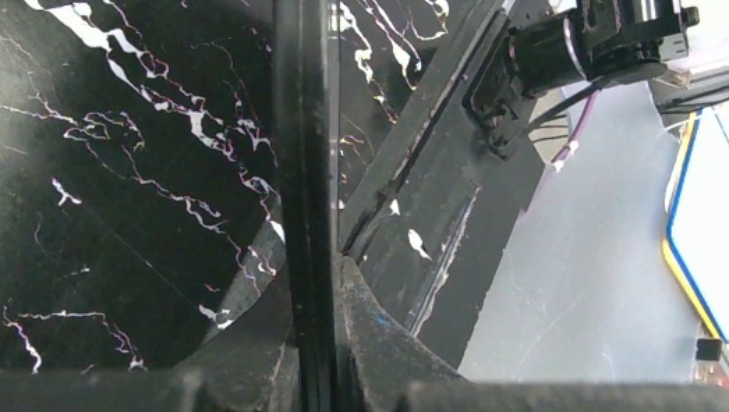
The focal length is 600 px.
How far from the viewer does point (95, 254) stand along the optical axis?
0.273 meters

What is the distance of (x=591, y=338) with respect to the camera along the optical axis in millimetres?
595

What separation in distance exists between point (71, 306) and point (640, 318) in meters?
0.609

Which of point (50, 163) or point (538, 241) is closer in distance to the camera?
point (50, 163)

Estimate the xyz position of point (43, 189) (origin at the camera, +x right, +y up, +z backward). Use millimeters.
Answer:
(-144, 7, -260)

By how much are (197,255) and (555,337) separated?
1.187 ft

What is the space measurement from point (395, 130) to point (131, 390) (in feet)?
1.352

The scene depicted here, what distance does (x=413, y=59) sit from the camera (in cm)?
46.1

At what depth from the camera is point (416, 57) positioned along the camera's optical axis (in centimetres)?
46.5

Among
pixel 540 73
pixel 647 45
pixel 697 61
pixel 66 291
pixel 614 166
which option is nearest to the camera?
pixel 66 291

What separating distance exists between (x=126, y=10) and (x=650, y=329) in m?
0.642

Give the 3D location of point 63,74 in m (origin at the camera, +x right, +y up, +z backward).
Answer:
(-0.142, 0.062, -0.273)

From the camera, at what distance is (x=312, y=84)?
66 millimetres

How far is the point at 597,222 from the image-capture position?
0.641 meters

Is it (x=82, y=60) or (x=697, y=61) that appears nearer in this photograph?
(x=82, y=60)

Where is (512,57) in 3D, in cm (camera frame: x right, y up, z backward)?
(12.9, 13.1, -53.8)

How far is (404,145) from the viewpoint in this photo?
44.5cm

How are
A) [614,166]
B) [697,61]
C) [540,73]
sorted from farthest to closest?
[697,61] → [614,166] → [540,73]

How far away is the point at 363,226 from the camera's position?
40.5cm

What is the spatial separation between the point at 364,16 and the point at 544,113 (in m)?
0.238

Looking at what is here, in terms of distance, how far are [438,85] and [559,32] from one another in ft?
0.383

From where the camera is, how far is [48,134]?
26.5cm
